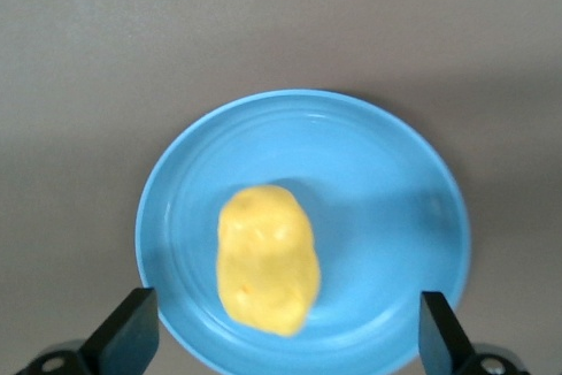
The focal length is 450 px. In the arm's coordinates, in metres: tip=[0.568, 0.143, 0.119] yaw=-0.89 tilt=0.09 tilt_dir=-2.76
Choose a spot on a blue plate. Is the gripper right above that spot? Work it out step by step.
Blue plate: pixel (379, 197)
Spot straight below the gripper: (305, 215)
Offset right in the image ≈ 0.044 m
Offset up in the image ≈ 0.000 m
Image right, in the arm's axes = (cos(yaw), sin(yaw)) = (cos(-0.89), sin(-0.89)) = (0.629, -0.777)
Image up, in the arm's axes = (-sin(yaw), cos(yaw)) = (0.777, 0.629)
Move = offset right × image right + offset up × image up = 0.044 × (0.629, -0.777) + 0.000 × (0.777, 0.629) = (0.028, -0.034) m
Target = tip + move = (0.568, 0.143) + (0.028, -0.034) = (0.596, 0.109) m
Length of the move = √(0.028² + (-0.034)²) = 0.044 m
Lined up (within 0.02 m)? 0.044 ≥ 0.02, so no
